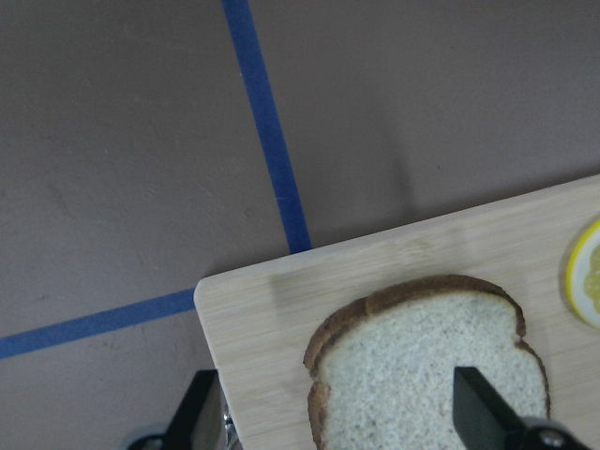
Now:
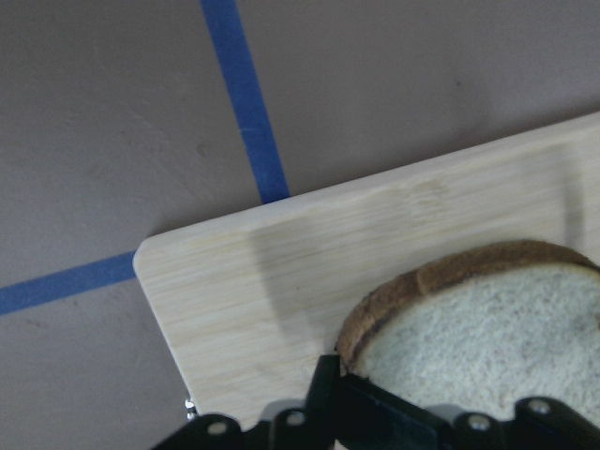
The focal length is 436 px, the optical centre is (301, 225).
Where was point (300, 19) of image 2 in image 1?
[322, 122]
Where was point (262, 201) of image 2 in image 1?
[290, 251]
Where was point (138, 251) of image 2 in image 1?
[197, 288]
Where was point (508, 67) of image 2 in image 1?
[475, 155]
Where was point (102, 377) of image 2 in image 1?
[157, 393]
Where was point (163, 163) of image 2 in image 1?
[218, 222]
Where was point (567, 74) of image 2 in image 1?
[521, 160]
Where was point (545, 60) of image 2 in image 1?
[503, 150]
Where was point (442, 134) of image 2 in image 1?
[428, 203]
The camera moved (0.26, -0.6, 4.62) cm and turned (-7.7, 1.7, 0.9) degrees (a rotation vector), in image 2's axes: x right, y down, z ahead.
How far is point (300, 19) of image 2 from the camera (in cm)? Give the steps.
Same point in image 1: (322, 122)
Lens distortion: small
Without the rotation = (322, 122) rotated by (7.7, -1.7, -0.9) degrees = (307, 58)
Disparity in y = 58 - 19 = 39 px
Pixels from centre = 58 - 225 = -167 px
Depth = (focal length * move down - pixels from centre * move ahead) / disparity = (436 * (-0.6) - (-167) * 4.62) / 39 = (-261.6 - (-771.54)) / 39 = 509.94 / 39 = 13.1 cm
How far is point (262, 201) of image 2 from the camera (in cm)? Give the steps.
Same point in image 1: (290, 251)
Lens distortion: small
Without the rotation = (290, 251) rotated by (7.7, -1.7, -0.9) degrees = (277, 193)
Disparity in x = 277 - 262 = 15 px
Pixels from centre = 277 - 301 = -24 px
Depth = (focal length * move right - pixels from centre * move ahead) / disparity = (436 * 0.26 - (-24) * 4.62) / 15 = (113.36 - (-110.88)) / 15 = 224.24 / 15 = 14.9 cm
